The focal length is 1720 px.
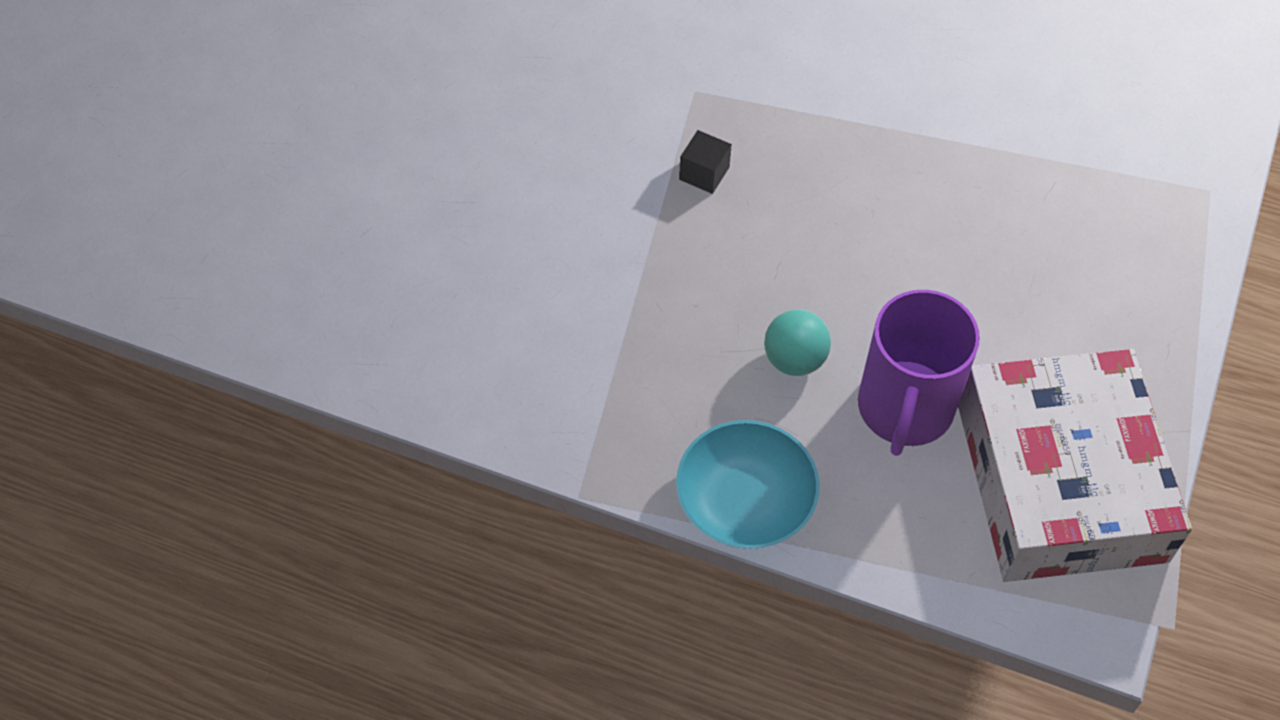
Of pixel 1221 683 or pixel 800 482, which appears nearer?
pixel 800 482

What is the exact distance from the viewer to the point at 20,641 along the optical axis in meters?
2.129

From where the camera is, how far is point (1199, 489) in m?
2.260

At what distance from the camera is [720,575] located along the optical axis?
2.187 metres

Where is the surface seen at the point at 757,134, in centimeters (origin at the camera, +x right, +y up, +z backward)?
(11.0, 21.1, -161.1)

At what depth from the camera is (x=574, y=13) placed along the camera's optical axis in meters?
1.686

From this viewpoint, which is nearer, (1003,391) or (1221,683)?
(1003,391)

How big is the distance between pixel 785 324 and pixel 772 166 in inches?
8.43

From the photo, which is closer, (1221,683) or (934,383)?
(934,383)

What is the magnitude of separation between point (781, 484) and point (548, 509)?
33.61 inches

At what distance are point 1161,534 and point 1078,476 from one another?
0.251 ft

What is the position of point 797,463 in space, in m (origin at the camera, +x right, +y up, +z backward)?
(0.130, -0.085, -1.415)

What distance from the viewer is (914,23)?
1.685 meters

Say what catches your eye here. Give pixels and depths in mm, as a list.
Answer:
- box (1071, 465): 1361 mm
- ball (797, 342): 1431 mm

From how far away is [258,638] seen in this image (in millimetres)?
2135

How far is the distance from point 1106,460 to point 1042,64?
1.545 feet

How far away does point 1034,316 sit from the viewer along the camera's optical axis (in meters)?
1.510

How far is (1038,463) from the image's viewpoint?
136.2 centimetres
